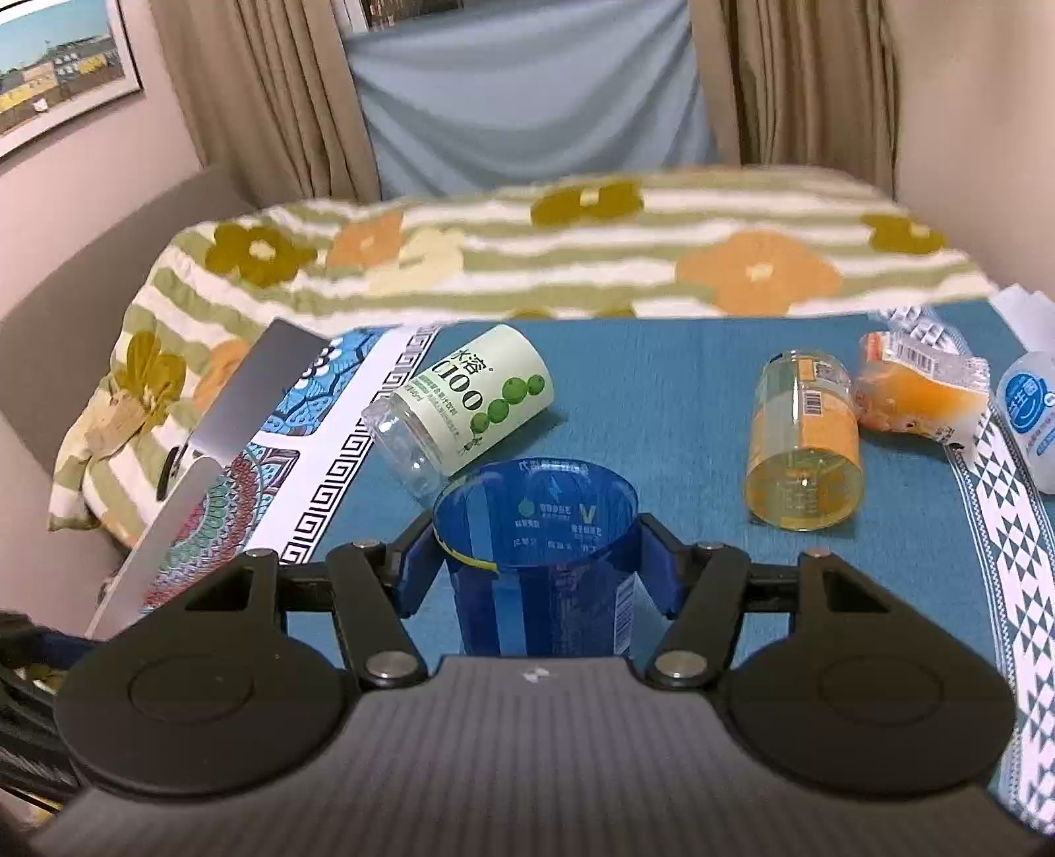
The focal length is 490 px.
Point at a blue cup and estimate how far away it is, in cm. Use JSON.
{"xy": [540, 540], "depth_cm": 15.3}
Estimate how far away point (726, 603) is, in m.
0.07
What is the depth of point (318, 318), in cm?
98.1
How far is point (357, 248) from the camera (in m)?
1.18
